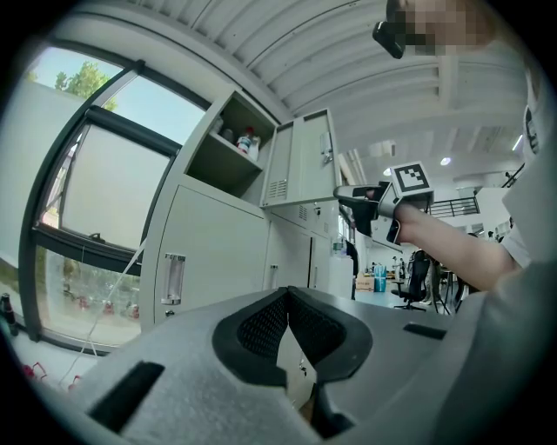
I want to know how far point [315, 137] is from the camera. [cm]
I'd estimate 40.7 cm.

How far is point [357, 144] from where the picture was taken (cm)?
About 135.4 cm.

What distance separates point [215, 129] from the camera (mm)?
Maybe 385 mm.

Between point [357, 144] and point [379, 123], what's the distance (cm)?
Somewhere around 37.0 cm.

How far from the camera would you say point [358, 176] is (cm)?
Somewhere near 530.0 cm.

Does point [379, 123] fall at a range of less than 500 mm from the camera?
No.

